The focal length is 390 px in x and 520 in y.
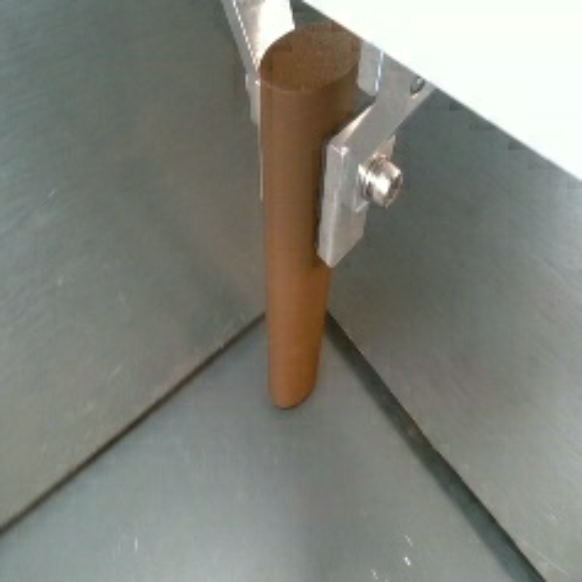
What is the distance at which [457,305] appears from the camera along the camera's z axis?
205mm

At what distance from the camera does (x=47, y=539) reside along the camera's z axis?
19.2 cm

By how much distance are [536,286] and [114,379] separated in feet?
0.723

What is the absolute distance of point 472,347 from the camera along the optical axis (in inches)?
7.84

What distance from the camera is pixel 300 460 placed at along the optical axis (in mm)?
213

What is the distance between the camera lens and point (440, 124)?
0.217 metres

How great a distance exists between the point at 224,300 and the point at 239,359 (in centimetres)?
3.0

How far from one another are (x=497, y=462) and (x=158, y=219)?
0.201 m

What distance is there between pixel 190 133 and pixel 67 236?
0.079 metres

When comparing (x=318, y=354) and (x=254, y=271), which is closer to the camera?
(x=318, y=354)

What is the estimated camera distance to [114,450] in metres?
0.214

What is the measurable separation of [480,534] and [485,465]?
0.089 feet

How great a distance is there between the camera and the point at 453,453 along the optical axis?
20.0cm

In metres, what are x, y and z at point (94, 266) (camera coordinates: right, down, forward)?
(-0.104, -0.010, 0.201)

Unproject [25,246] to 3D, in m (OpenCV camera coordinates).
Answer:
(-0.131, -0.016, 0.187)

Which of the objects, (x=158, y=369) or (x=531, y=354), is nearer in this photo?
(x=531, y=354)

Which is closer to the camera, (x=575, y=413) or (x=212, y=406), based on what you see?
(x=575, y=413)

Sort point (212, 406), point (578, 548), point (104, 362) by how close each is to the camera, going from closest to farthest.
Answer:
point (578, 548), point (104, 362), point (212, 406)

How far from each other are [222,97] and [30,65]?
9.7cm

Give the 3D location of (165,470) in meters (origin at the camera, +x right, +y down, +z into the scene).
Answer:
(-0.069, 0.074, 0.210)

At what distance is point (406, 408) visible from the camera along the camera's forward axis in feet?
0.706

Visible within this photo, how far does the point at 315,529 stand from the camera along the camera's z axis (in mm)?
197

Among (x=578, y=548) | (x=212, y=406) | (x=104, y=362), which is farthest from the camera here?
(x=212, y=406)
